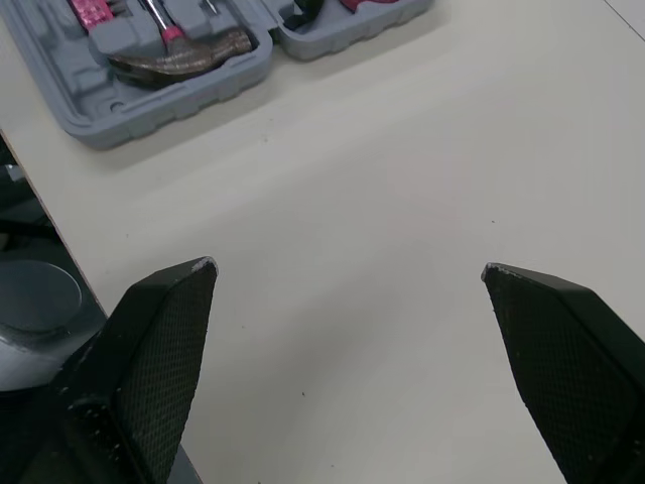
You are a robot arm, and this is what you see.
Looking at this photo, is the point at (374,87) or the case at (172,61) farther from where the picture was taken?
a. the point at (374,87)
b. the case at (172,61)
a. the point at (374,87)
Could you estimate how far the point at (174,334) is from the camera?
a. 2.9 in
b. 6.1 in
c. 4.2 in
a. 2.9 in
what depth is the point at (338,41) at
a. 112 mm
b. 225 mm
b. 225 mm
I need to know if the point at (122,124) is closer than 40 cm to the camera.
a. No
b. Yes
b. Yes
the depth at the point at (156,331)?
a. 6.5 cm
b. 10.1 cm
a. 6.5 cm
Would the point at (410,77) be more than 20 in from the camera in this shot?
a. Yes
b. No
b. No
